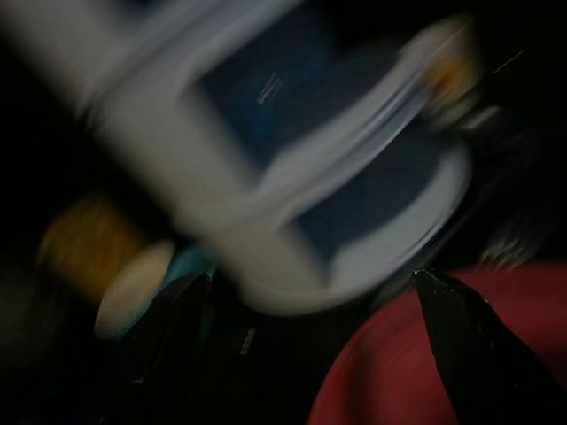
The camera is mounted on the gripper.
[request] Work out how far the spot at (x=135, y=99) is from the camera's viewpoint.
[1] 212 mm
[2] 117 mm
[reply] 1
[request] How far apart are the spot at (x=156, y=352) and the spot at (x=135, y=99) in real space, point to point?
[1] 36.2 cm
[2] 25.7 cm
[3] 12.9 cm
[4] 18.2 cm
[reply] 4
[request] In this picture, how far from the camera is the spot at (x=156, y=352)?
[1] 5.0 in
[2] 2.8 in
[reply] 2
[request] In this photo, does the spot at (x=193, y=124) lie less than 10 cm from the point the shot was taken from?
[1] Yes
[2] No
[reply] 2
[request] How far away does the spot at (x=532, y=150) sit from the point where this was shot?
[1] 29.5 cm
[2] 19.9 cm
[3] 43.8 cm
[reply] 1
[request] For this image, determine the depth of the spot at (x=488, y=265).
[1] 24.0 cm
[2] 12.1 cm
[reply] 1
